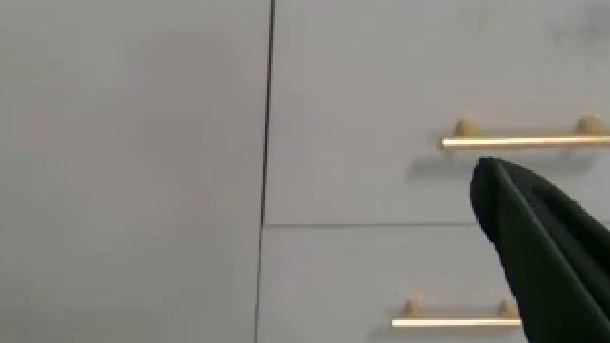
> Along the viewing direction, how far away is pixel [169, 302]?
Options: 126.7 cm | 61.2 cm | 88.0 cm
61.2 cm
> Does the camera see pixel [23, 46] from a shorter distance than pixel [450, 157]?
Options: Yes | No
Yes
> Which is at less depth: the drawers at pixel [510, 93] or pixel [58, 313]?
Options: pixel [58, 313] | the drawers at pixel [510, 93]
the drawers at pixel [510, 93]
> Which one's further back, pixel [13, 29] or pixel [138, 302]?
Options: pixel [138, 302] | pixel [13, 29]
pixel [138, 302]
> What depth would a depth sensor at the camera report for pixel [551, 1]?
Options: 89.0 cm | 47.6 cm
47.6 cm
